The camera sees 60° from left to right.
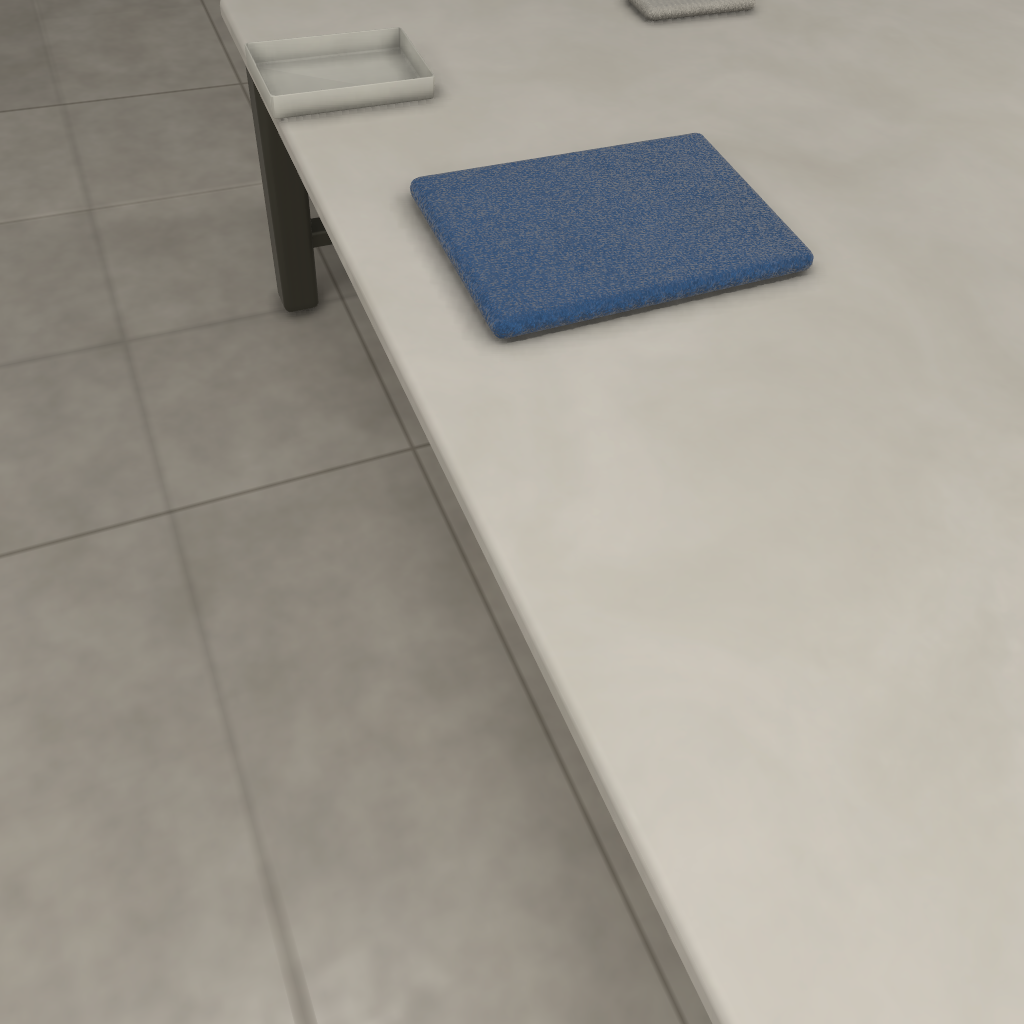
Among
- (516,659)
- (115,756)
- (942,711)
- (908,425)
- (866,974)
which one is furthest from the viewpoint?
(516,659)

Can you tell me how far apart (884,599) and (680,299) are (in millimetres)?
594

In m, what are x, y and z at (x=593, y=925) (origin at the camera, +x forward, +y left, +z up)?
(1.614, -0.150, -0.760)

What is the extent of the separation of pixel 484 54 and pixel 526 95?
17.2 cm

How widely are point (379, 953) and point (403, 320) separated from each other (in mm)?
1094

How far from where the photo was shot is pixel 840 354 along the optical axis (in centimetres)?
140.5

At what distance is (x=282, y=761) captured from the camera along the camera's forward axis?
5.688 feet

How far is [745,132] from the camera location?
1774mm

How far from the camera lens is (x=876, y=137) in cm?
181.5

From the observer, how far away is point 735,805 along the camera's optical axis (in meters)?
0.952

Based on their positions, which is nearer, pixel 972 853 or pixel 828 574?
pixel 972 853

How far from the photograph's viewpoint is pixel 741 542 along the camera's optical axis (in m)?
1.163

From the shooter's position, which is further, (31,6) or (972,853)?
(31,6)

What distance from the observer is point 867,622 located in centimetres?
110.9

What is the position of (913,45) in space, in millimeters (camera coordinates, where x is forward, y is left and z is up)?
(2083, -952, 1106)

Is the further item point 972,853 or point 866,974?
point 972,853

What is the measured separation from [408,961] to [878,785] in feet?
3.126

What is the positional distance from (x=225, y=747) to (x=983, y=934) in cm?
134.4

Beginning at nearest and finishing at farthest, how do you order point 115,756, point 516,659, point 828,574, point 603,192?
point 828,574
point 603,192
point 115,756
point 516,659

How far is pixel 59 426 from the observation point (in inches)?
85.20

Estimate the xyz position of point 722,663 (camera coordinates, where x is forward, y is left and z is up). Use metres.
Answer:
(1.053, -0.252, -0.182)

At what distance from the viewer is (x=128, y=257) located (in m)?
2.550

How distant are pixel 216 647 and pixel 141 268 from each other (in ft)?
4.169
